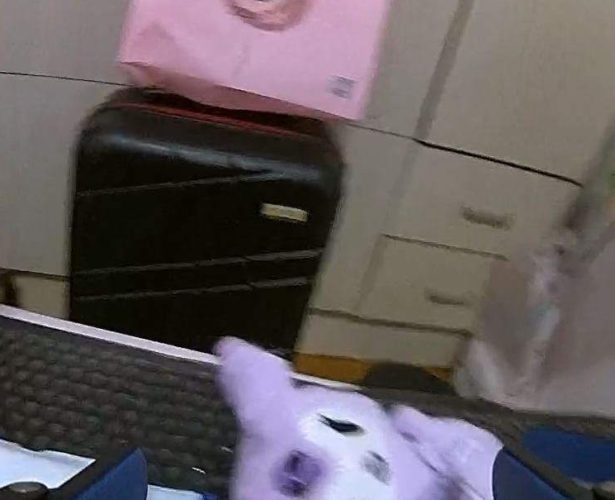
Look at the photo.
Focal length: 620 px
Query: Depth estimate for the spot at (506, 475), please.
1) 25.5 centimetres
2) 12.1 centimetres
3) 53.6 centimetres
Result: 2
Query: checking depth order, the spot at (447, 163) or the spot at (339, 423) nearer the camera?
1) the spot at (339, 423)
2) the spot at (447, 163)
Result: 1
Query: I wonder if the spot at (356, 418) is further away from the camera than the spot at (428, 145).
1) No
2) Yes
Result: 1
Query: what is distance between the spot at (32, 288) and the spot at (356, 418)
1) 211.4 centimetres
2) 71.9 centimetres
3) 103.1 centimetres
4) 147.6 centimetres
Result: 3
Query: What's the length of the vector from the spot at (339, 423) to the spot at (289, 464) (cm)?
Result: 2.2 centimetres
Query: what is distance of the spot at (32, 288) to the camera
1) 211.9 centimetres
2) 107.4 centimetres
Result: 2
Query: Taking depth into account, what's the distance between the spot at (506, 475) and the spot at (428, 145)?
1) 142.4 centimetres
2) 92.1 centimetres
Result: 2
